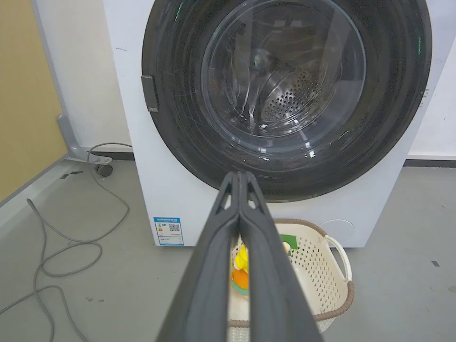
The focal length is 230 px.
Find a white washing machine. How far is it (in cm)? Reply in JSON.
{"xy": [283, 84], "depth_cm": 48.0}
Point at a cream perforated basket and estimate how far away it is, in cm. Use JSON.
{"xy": [327, 286], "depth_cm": 52.5}
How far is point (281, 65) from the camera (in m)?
0.457
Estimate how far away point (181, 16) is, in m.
0.358
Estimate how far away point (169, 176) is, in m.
0.544
